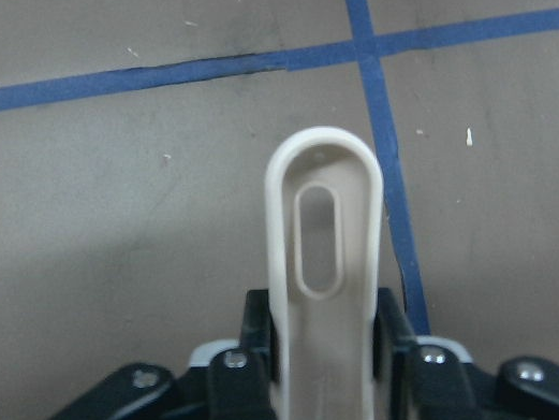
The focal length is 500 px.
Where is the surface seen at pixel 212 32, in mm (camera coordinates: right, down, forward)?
(-30, -79, 221)

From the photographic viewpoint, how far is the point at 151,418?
100 millimetres

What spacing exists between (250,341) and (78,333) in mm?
123

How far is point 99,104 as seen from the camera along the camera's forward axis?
218 millimetres

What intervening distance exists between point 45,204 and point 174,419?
0.146m

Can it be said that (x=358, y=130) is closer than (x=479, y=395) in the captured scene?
No

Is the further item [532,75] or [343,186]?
[532,75]

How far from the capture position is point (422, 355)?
11.2 centimetres

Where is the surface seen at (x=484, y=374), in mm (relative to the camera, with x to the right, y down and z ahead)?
(45, 36, 110)

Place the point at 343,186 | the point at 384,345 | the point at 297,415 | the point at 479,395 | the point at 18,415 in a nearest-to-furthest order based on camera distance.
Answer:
the point at 479,395, the point at 384,345, the point at 343,186, the point at 297,415, the point at 18,415

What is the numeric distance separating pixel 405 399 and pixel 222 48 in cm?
16.6

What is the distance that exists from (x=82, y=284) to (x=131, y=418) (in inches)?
5.24

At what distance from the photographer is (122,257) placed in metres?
0.217

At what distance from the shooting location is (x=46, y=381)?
21.4cm

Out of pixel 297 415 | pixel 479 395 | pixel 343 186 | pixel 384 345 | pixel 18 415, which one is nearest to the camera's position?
pixel 479 395

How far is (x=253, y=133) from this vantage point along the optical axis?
0.221 meters

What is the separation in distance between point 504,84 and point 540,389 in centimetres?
16.7

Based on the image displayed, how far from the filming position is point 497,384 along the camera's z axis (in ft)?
0.352

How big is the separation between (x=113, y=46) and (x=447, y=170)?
15.9 cm

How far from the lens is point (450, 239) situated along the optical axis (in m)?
0.224

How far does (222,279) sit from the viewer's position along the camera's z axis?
21.9cm

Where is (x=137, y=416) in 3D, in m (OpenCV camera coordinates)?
(-0.027, 0.039, 0.097)

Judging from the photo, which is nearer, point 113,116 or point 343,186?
point 343,186
